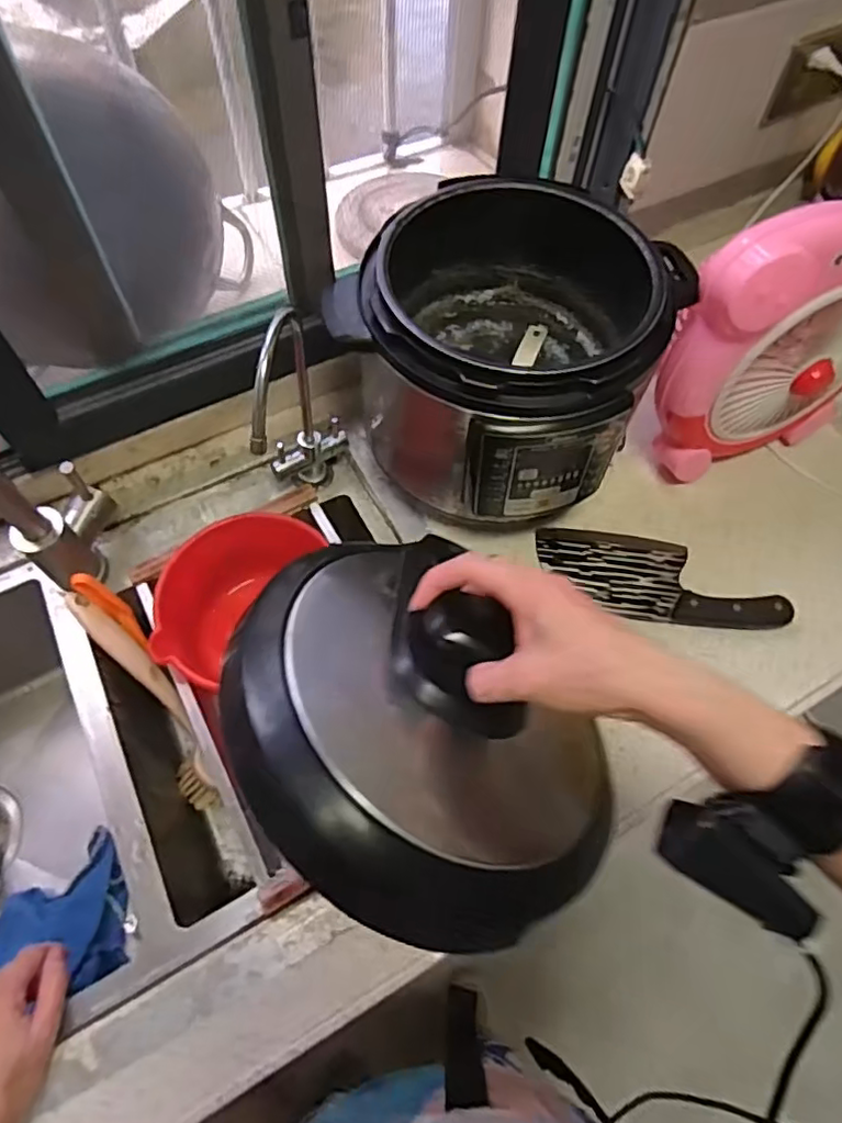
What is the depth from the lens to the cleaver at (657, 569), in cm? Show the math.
Opposite edges: (539, 564), (789, 600)
Real span across the view ≈ 25.7 cm
Span in the image = √((789 − 539)² + (600 − 564)²) = 253 px
Focal length ≈ 660 px
Distance from the camera = focal length × real span / span in the image = 660 × 25.7 / 253 = 67.0 cm
